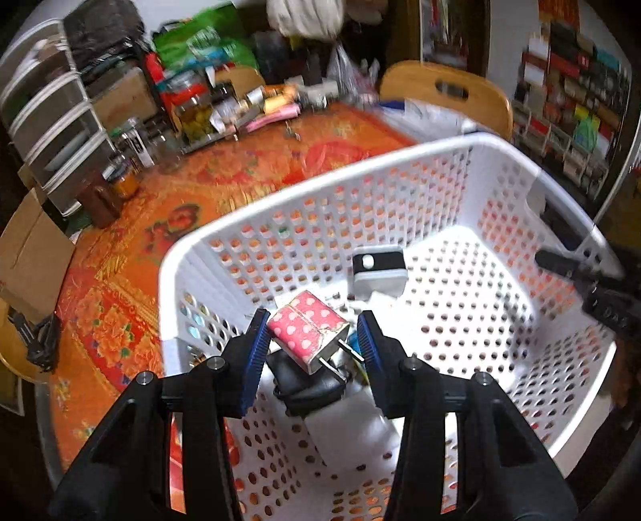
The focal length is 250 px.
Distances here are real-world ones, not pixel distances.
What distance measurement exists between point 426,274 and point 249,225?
0.582ft

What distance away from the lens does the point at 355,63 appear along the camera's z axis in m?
0.690

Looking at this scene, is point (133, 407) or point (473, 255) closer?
point (133, 407)

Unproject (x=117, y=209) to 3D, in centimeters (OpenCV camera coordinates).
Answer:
(-44.5, -9.8, 42.2)

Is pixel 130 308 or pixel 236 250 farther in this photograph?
pixel 130 308

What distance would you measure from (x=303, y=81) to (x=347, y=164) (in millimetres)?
445

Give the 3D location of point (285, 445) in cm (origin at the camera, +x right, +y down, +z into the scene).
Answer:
(-2.3, 15.2, 15.1)

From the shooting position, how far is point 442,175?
0.643 feet

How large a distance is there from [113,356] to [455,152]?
0.469m

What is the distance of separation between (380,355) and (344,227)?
0.133 metres

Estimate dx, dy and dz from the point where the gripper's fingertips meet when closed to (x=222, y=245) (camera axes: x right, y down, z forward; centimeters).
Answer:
(-6.4, -4.0, 3.4)

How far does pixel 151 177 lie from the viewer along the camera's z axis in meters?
0.493

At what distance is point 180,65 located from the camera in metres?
0.671

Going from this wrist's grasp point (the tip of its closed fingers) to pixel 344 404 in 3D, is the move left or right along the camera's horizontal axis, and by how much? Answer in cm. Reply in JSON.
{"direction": "right", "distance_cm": 2.3}

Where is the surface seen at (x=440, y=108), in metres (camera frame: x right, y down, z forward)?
(0.361, -0.409, 0.543)

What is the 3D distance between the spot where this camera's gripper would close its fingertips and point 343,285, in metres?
0.116

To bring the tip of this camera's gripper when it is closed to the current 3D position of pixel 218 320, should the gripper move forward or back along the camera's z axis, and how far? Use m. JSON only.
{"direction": "forward", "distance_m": 0.034}

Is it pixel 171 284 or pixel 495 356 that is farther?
pixel 495 356

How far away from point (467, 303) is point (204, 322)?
0.232 m

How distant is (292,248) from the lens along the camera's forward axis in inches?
7.71

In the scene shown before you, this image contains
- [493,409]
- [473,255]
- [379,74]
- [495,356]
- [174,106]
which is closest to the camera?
[493,409]

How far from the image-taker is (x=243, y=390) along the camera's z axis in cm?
6.7

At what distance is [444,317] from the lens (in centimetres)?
20.7

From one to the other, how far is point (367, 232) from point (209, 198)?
0.296 meters

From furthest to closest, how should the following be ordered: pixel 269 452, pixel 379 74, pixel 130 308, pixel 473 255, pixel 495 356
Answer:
1. pixel 379 74
2. pixel 130 308
3. pixel 473 255
4. pixel 495 356
5. pixel 269 452

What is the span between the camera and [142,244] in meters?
0.352

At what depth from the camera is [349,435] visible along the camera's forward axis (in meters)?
0.138
